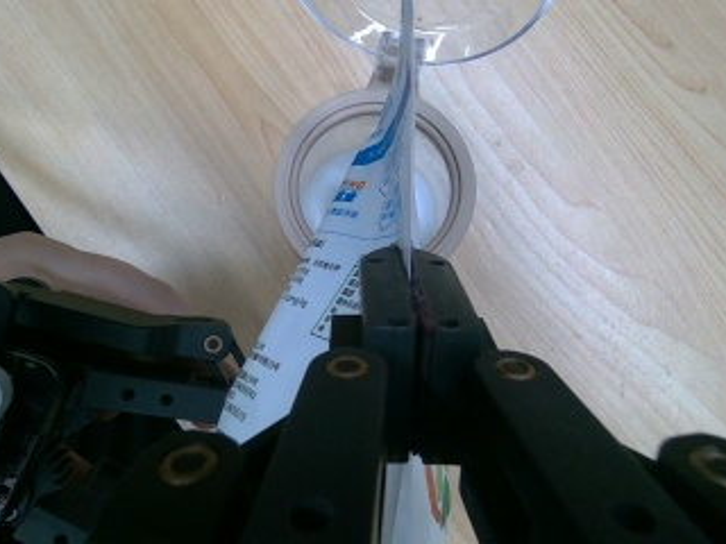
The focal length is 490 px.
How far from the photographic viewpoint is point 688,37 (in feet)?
0.957

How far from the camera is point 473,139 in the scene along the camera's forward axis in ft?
0.942

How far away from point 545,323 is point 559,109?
0.410ft

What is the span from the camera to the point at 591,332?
0.931ft

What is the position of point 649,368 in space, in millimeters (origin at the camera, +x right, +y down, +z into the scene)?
(165, 56, 284)

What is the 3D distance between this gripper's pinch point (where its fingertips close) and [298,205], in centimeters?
9.2

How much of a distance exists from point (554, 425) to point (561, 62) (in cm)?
28.5

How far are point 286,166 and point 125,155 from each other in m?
0.144

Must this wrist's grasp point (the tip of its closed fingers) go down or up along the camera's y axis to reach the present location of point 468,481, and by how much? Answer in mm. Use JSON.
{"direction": "down", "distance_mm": 27}

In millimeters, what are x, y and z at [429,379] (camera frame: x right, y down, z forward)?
(11, 18, 83)

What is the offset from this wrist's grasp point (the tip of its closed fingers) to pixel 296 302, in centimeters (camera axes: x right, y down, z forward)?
(-2.9, 0.3, 3.9)

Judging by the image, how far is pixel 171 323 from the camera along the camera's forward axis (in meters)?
0.136

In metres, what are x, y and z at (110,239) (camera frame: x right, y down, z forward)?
(-0.145, -0.019, 0.281)

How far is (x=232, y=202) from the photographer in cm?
28.3

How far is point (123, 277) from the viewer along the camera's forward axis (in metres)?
0.178

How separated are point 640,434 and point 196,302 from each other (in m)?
0.265

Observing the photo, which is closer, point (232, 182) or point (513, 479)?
point (513, 479)

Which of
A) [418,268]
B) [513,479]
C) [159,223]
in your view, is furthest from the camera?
[159,223]

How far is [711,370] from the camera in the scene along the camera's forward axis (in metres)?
0.284

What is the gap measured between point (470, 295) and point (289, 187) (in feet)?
0.451

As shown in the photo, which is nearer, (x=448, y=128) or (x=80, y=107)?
(x=448, y=128)

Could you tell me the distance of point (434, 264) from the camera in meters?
0.115

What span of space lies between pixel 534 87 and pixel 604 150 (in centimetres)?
5.5

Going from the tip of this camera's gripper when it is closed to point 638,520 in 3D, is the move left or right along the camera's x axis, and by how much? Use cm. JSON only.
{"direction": "right", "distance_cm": 1.9}

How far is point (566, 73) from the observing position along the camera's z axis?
0.290 meters

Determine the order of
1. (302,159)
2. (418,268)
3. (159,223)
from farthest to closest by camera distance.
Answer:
(159,223) → (302,159) → (418,268)

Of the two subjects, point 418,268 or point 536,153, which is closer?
point 418,268
